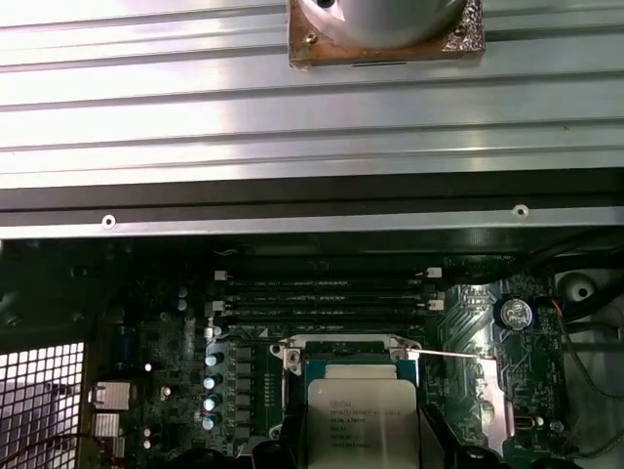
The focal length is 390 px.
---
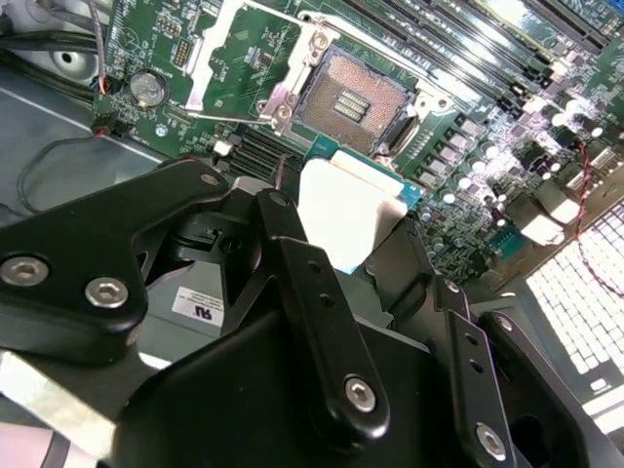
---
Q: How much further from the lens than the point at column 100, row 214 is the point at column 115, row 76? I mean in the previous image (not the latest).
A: about 8.2 in
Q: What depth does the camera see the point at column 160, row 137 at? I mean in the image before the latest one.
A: about 12.9 in
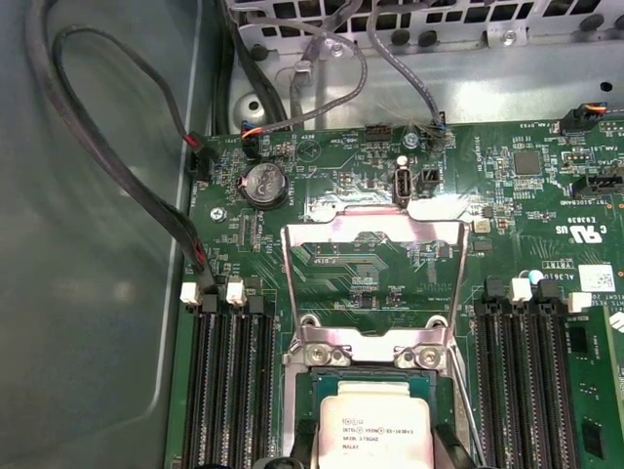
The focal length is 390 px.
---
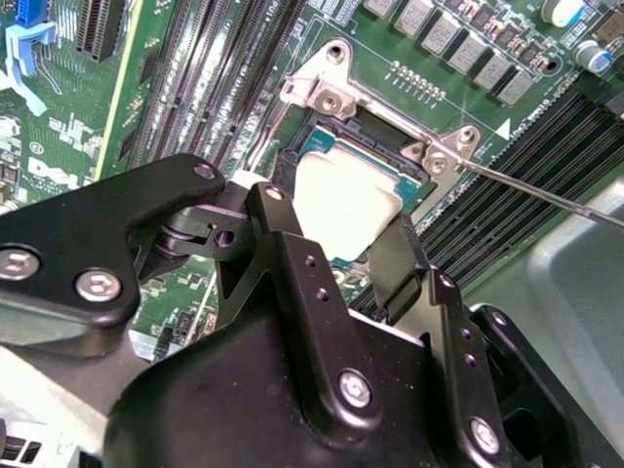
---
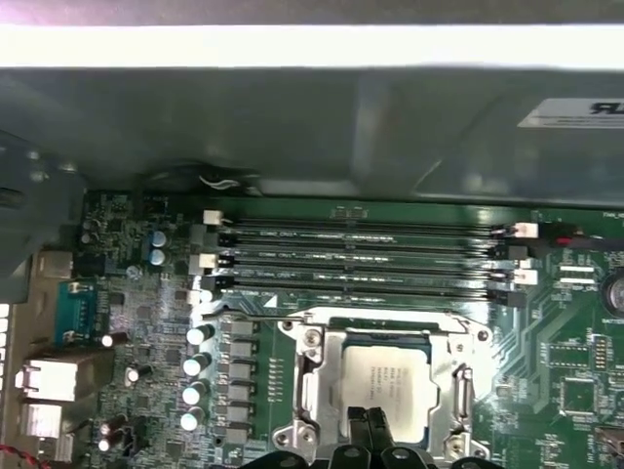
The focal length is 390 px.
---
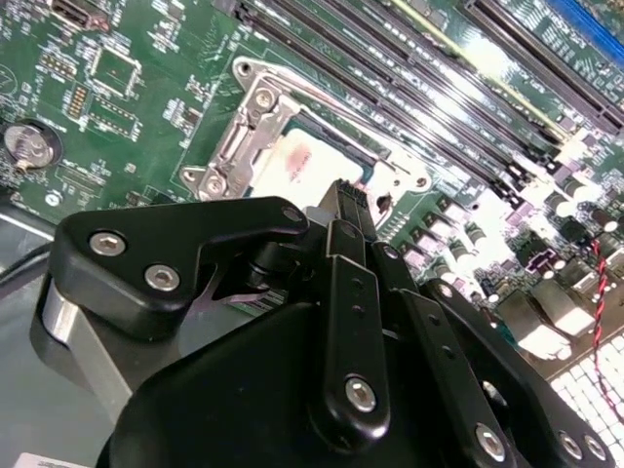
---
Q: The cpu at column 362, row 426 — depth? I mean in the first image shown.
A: about 5.5 in
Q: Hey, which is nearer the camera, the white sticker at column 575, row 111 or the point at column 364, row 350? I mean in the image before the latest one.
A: the white sticker at column 575, row 111
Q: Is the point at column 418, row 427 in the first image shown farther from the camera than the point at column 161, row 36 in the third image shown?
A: no
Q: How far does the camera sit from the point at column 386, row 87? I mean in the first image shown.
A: about 12.4 in
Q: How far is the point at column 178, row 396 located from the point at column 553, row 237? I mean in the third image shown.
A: about 7.1 in
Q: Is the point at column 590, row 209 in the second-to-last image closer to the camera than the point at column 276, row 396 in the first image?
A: yes
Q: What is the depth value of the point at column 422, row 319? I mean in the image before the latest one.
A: about 7.3 in
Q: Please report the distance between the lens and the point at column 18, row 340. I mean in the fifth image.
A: about 6.6 in
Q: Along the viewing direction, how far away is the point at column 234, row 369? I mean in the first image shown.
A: about 10.5 in
